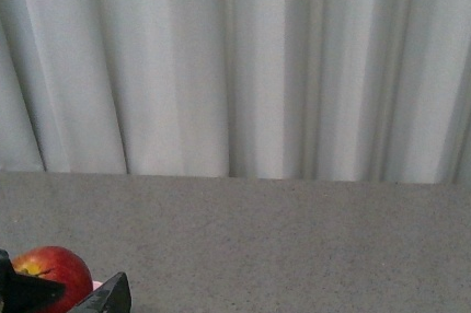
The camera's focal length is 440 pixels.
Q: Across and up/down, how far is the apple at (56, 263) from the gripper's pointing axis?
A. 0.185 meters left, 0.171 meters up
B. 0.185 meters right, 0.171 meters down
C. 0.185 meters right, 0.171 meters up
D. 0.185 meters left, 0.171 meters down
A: D
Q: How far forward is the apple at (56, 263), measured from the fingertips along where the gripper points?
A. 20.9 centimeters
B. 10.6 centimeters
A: A
